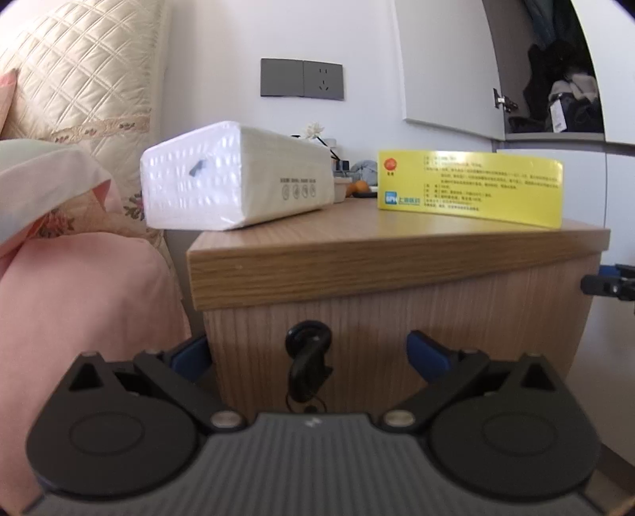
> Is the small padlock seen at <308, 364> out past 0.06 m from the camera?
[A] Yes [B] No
A
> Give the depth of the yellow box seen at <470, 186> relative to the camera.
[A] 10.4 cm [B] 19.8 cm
B
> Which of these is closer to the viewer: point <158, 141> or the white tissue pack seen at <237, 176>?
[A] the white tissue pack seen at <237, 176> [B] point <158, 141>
A
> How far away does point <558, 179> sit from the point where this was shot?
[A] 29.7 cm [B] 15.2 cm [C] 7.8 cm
B
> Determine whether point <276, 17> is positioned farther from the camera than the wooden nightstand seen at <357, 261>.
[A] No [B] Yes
B
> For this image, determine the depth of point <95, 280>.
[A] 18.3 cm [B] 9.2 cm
A
